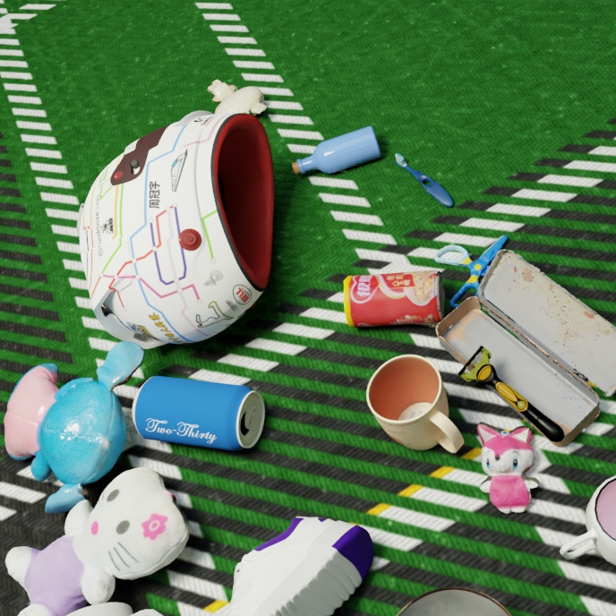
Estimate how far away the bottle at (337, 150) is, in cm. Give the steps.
Edges: (293, 169), (377, 141)
True size ~ 13.2 cm
Apparent size = sqrt((377 - 293)**2 + (169 - 141)**2) = 89 px
Focal length ~ 820 px
Distance from the camera = focal length * true size / apparent size = 820 * 13.2 / 89 = 121.6 cm
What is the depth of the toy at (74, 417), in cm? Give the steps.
Edges: (51, 363), (51, 513)
True size ~ 18.6 cm
Apparent size = 513 - 363 = 150 px
Distance from the camera = focal length * true size / apparent size = 820 * 18.6 / 150 = 101.7 cm
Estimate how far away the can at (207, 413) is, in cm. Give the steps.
Edges: (132, 407), (264, 423)
True size ~ 16.3 cm
Apparent size = sqrt((264 - 132)**2 + (423 - 407)**2) = 133 px
Distance from the camera = focal length * true size / apparent size = 820 * 16.3 / 133 = 100.5 cm
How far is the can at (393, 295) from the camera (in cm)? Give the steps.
Edges: (343, 299), (443, 298)
True size ~ 12.7 cm
Apparent size = sqrt((443 - 343)**2 + (299 - 298)**2) = 100 px
Distance from the camera = focal length * true size / apparent size = 820 * 12.7 / 100 = 104.1 cm
